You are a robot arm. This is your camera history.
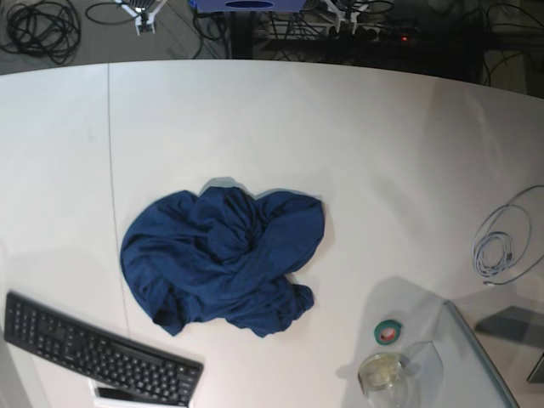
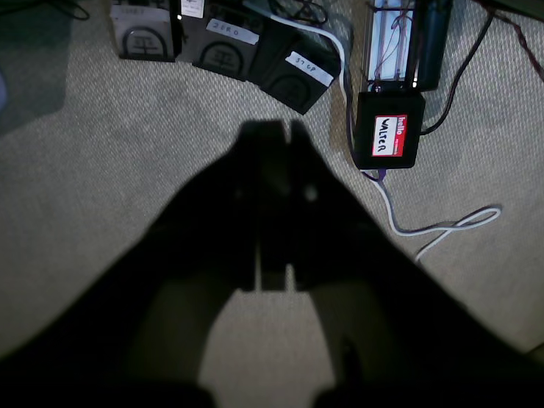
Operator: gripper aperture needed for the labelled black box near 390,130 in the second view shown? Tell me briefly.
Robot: Looks like 9.2 centimeters.
